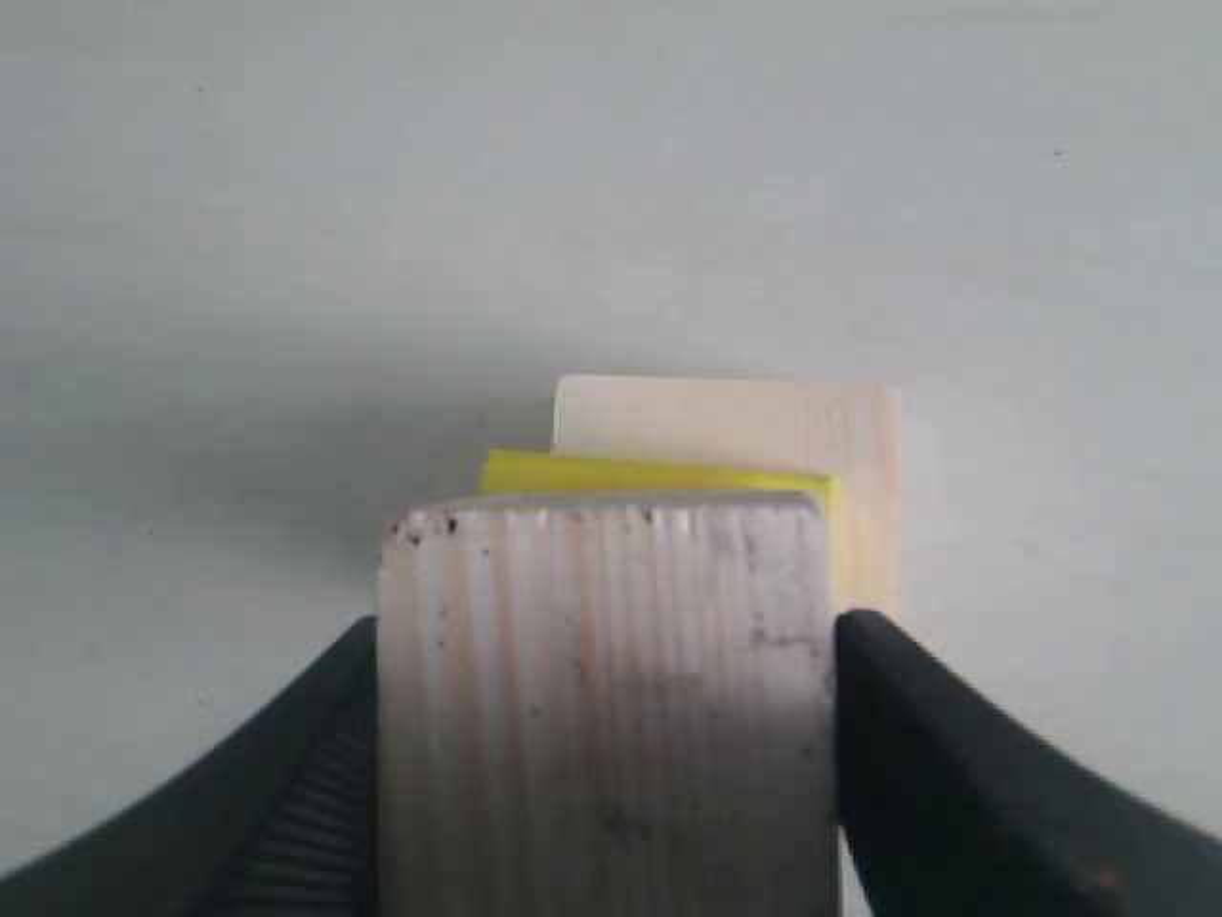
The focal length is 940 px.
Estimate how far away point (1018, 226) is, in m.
0.278
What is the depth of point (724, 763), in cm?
9.9
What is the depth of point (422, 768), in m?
0.101
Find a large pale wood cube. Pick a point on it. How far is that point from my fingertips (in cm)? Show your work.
Where the fingertips would meet: at (619, 686), depth: about 12.0 cm
Large pale wood cube: at (604, 736), depth: about 10.0 cm
Ahead = object depth - fingertip depth = 10.0 - 12.0 = -2.0 cm
Right of the fingertips: about -0.2 cm
Down from the fingertips: about 0.0 cm
Straight-line distance = sqrt(ahead^2 + right^2 + down^2) = sqrt((-2.0)^2 + (-0.2)^2 + 0.0^2) = 2.0 cm
